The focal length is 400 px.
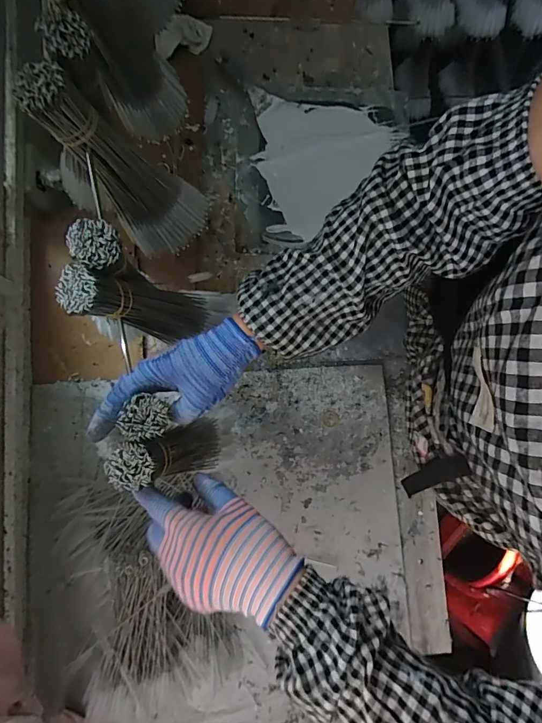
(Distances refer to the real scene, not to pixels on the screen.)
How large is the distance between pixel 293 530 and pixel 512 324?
1.714ft

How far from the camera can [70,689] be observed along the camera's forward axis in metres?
0.635

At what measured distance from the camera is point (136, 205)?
1.551 feet

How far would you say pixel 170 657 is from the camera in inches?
22.85

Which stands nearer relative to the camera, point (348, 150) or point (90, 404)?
point (90, 404)

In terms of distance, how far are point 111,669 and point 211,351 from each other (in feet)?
1.677

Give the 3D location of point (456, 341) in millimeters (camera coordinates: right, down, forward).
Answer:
(189, -20, 393)

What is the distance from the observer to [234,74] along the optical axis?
739mm

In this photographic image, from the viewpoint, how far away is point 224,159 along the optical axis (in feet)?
2.465

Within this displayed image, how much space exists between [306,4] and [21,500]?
1.001 m

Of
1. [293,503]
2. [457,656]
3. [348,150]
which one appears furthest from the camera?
[457,656]

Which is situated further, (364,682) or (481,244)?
(481,244)

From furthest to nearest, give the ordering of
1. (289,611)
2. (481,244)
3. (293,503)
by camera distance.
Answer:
(293,503)
(481,244)
(289,611)

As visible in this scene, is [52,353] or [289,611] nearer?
[289,611]

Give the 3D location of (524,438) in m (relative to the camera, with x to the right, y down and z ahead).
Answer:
(0.151, 0.046, 0.228)

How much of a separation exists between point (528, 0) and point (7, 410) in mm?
1429

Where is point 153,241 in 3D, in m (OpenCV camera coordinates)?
(-0.151, -0.156, 0.528)

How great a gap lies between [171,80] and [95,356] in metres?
0.423

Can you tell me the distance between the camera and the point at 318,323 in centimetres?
38.6

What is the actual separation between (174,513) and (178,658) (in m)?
0.394

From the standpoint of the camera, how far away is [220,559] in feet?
1.054

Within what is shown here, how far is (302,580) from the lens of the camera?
0.306m

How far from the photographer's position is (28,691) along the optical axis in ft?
1.747
